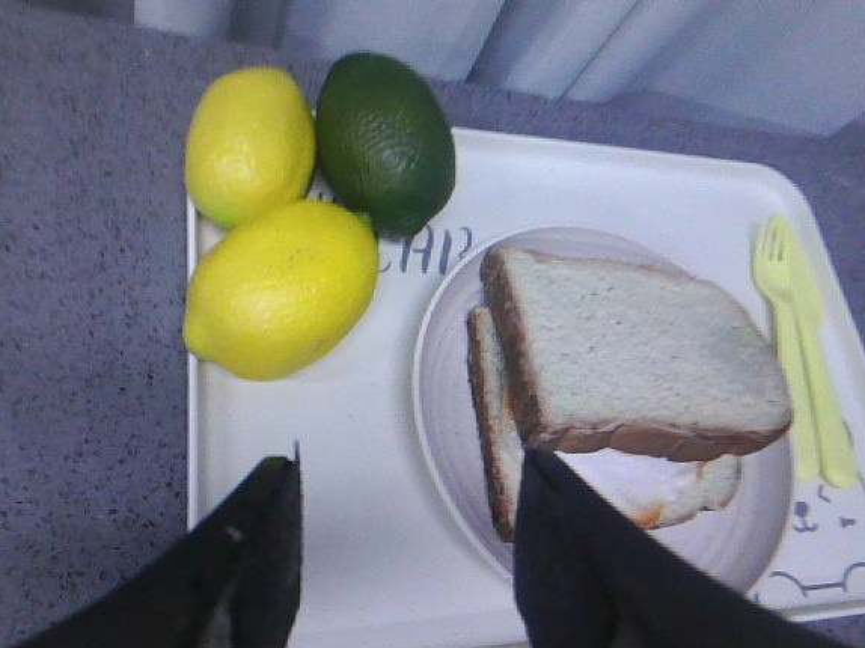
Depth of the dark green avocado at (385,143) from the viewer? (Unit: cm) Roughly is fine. 33 centimetres
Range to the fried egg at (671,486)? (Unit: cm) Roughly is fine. 35 centimetres
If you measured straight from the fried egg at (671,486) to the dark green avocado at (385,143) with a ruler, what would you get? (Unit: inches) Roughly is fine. 8 inches
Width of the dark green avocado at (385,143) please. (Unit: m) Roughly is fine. 0.08 metres
